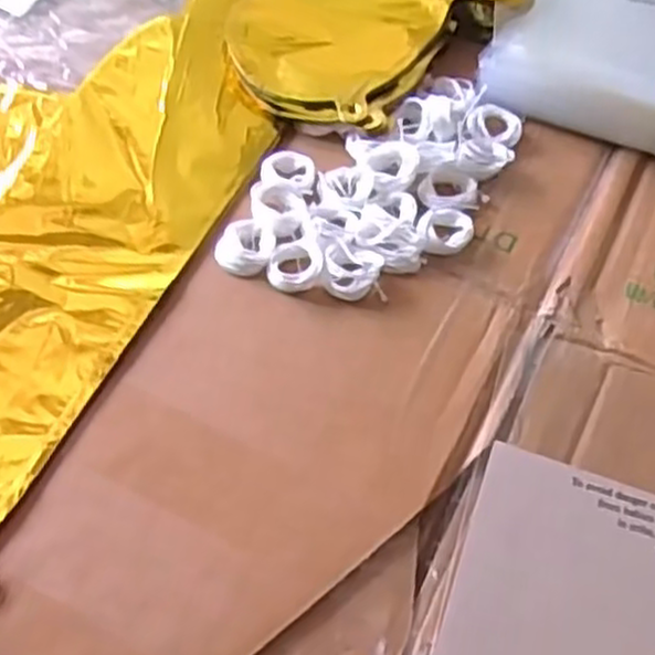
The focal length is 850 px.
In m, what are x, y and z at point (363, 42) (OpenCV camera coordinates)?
(0.021, -0.168, 0.506)

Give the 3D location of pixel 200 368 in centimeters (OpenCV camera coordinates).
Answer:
(-5.8, 1.9, 38.5)

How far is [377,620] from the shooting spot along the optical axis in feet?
1.082

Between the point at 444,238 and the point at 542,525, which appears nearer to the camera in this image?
the point at 542,525

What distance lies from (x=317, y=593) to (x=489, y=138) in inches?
10.55

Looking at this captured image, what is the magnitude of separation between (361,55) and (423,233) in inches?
5.41

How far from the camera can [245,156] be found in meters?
0.458

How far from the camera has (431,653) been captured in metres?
0.323

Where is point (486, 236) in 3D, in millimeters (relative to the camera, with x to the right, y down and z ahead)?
(82, -47, 442)

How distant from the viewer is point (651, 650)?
32.7 cm

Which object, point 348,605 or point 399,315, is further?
point 399,315

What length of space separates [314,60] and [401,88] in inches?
2.18

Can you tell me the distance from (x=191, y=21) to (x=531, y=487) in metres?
0.334

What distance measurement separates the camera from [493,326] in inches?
16.06

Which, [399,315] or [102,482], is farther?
[399,315]

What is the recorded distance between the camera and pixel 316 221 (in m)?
0.427

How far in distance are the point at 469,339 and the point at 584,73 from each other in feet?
0.584

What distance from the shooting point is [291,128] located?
1.570ft

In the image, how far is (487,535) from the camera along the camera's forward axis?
34.8 cm

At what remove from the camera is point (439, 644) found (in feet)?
1.066

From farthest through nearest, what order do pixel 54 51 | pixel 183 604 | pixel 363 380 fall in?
pixel 54 51, pixel 363 380, pixel 183 604

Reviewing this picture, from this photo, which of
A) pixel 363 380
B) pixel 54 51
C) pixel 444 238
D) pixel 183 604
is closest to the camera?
pixel 183 604

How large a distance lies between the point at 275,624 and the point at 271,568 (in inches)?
0.86
